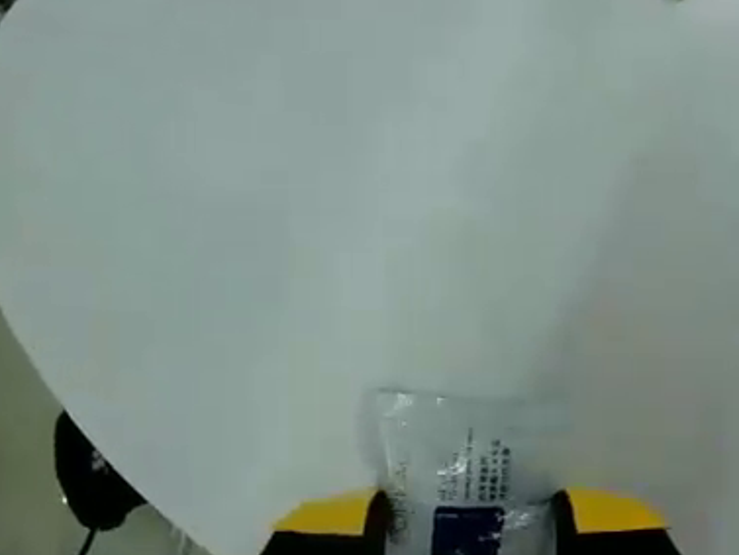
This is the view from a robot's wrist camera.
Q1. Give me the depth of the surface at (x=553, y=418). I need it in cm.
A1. 10.5 centimetres.

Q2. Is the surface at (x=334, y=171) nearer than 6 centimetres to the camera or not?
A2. No.

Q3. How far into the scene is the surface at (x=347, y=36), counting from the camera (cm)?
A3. 14.8 centimetres.

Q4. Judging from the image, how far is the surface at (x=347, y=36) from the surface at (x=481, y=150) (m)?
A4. 0.076 metres.

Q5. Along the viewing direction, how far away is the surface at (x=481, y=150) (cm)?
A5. 12.7 centimetres.

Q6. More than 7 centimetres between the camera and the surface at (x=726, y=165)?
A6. Yes.

